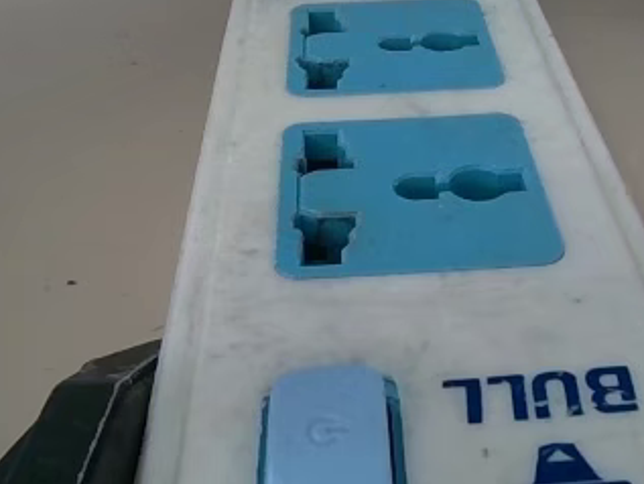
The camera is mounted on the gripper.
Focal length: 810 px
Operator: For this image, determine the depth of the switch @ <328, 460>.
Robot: 2.6 inches
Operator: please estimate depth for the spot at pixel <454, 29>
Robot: 5.2 inches
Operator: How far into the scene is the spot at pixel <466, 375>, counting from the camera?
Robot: 2.9 inches
